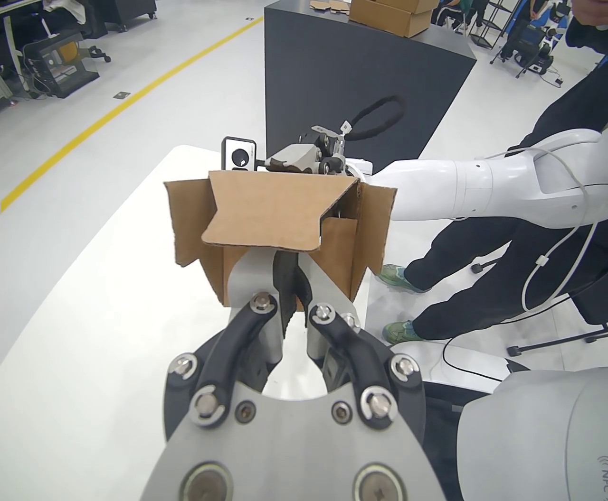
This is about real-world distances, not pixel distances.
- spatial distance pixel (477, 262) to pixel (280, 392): 60 inches.
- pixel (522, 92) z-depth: 121 inches.
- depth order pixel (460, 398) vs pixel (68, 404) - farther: Pixel (460, 398).
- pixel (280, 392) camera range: 14 inches.
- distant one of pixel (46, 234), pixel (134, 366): Pixel (46, 234).
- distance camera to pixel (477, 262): 53 inches.
